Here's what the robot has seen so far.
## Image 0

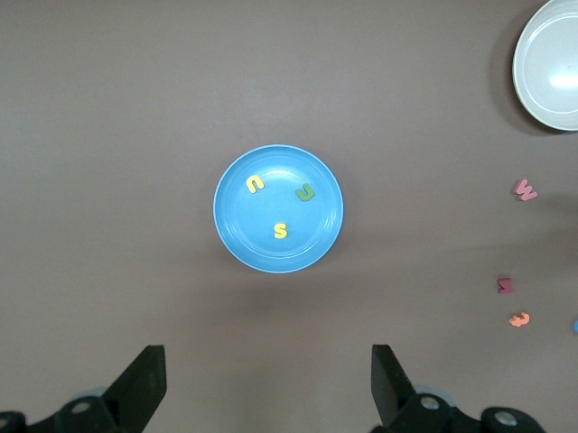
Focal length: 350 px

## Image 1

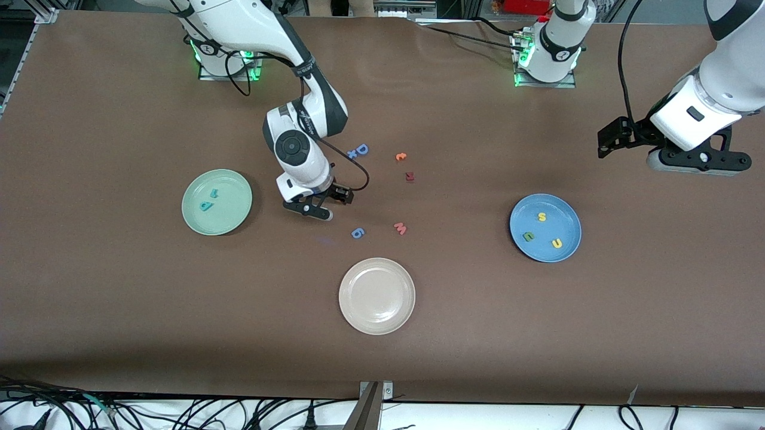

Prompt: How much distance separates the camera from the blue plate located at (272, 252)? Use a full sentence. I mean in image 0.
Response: The depth at the blue plate located at (272, 252) is 55.7 centimetres.

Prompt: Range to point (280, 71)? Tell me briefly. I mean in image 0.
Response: The camera sees point (280, 71) at a depth of 52.4 centimetres.

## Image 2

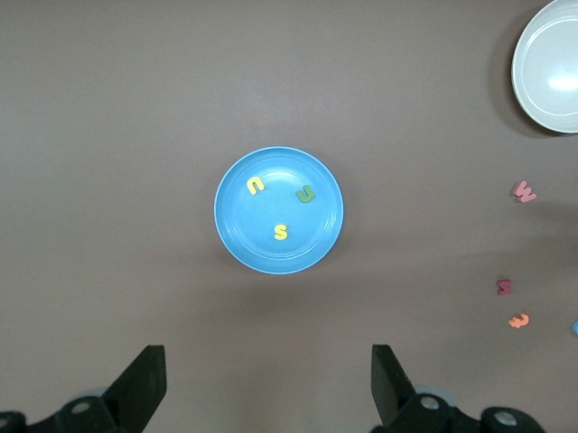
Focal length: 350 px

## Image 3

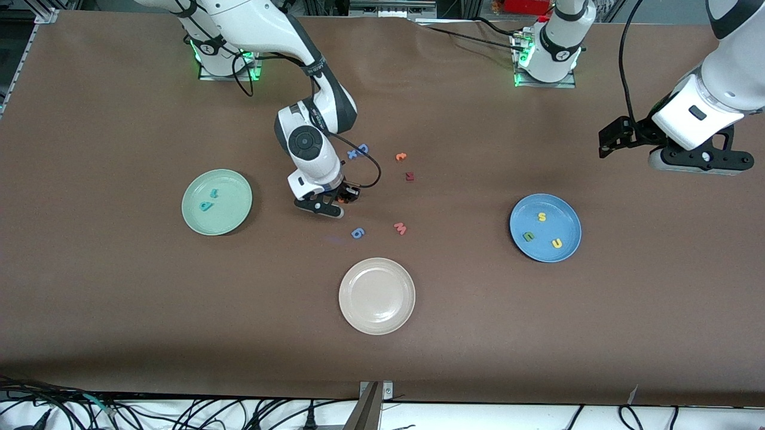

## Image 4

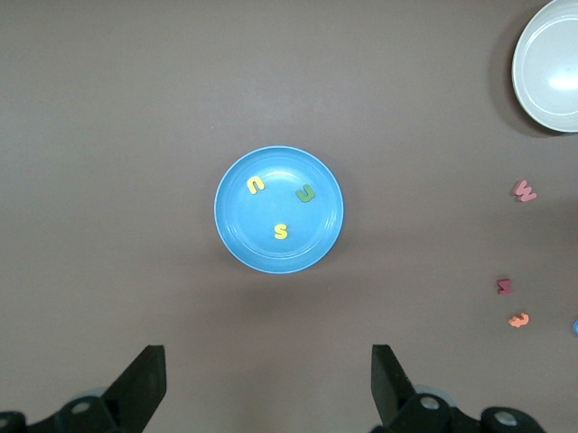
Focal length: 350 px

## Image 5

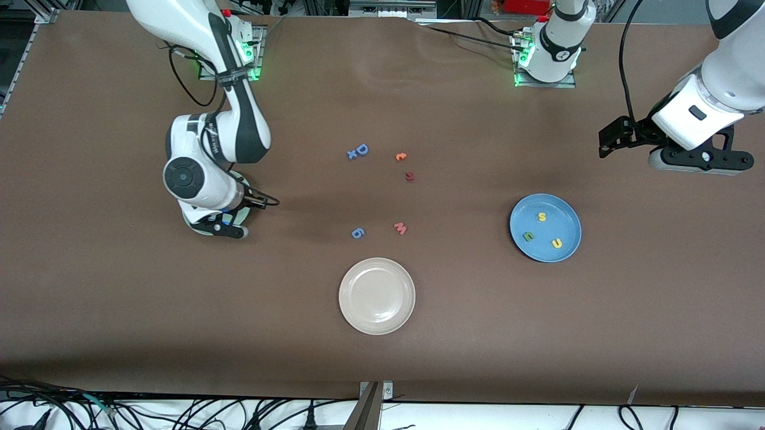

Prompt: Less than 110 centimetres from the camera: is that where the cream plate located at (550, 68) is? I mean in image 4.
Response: Yes.

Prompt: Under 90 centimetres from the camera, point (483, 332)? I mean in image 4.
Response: Yes.

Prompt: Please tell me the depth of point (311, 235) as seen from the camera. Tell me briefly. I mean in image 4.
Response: Along the camera's viewing axis, point (311, 235) is 55.7 centimetres out.

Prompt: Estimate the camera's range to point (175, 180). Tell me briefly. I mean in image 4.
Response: Point (175, 180) is at a depth of 54.8 centimetres.

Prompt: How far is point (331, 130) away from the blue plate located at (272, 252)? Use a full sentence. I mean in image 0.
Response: Taking depth into account, point (331, 130) and the blue plate located at (272, 252) are 21.1 centimetres apart.

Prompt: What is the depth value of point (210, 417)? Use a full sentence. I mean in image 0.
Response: Relative to the camera, point (210, 417) sits at a depth of 61.1 centimetres.

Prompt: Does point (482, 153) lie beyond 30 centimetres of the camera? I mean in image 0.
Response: Yes.

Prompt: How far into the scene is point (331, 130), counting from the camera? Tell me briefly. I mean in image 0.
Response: Point (331, 130) has a depth from the camera of 53.9 centimetres.

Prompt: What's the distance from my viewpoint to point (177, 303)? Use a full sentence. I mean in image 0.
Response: Seen from the camera, point (177, 303) lies at a depth of 57.7 centimetres.

